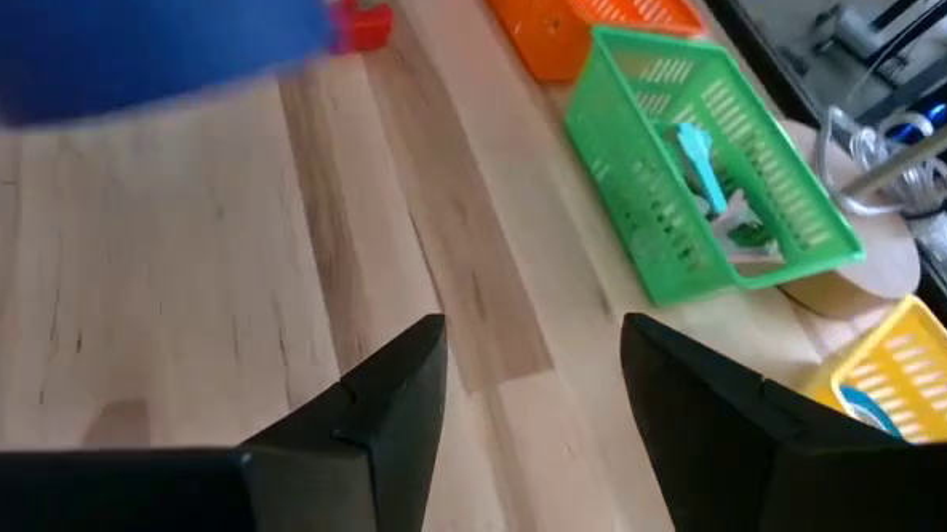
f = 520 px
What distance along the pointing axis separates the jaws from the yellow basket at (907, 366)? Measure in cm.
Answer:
About 13.3 cm
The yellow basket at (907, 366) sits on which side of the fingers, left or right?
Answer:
Right
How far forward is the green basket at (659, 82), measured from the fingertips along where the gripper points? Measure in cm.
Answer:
About 23.9 cm
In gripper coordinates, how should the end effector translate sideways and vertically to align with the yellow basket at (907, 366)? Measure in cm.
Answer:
20.5 cm to the right and 9.8 cm down
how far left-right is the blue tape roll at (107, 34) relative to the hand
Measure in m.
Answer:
0.066 m to the left
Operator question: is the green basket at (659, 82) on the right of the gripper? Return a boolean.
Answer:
True
